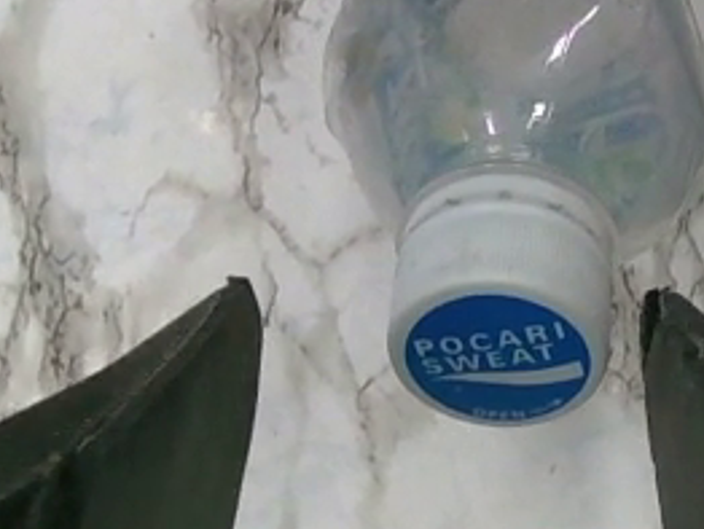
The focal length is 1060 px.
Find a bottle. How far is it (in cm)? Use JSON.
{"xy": [522, 108], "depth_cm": 15.2}
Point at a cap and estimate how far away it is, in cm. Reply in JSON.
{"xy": [503, 277], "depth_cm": 13.3}
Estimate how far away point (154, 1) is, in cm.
36.9
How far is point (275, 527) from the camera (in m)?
0.30
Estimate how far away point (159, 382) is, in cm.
10.8
